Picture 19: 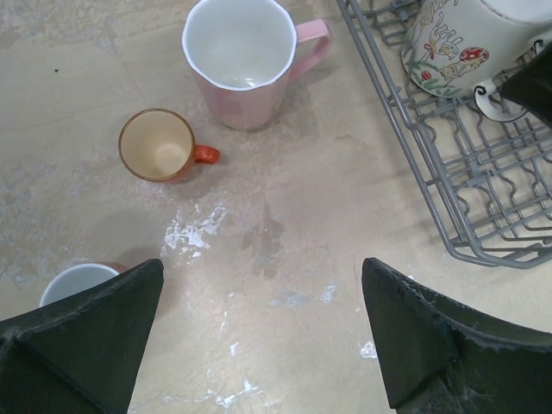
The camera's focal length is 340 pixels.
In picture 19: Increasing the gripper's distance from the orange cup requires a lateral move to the right.
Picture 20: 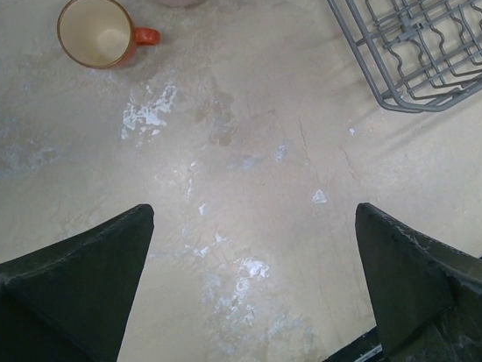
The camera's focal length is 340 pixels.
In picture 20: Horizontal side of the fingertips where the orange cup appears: left
